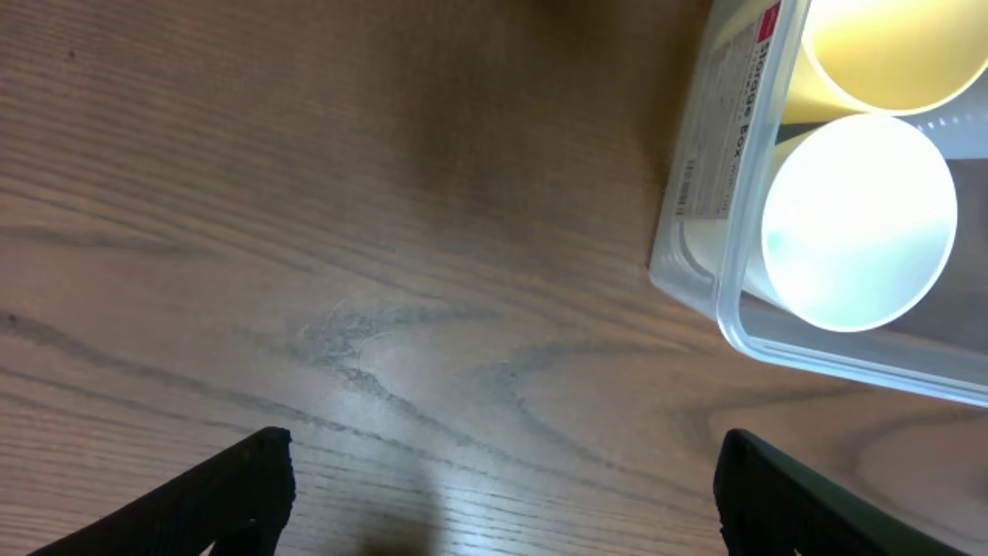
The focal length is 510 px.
Laterally, the container at (920, 355) lies away from the gripper tips by 0.246 m right.
To bring the tool in line with the yellow cup at (893, 53), nudge it right.
To touch the white cup at (859, 215), the robot must shift its gripper 0.135 m right, 0.013 m up and 0.108 m forward.
The depth at the container at (920, 355) is 0.289 m.
The gripper, to aim squarely at the yellow cup at (893, 53), must move in the image up.
Along where the gripper points, the separation between its tips and the yellow cup at (893, 53) is 0.143 m.
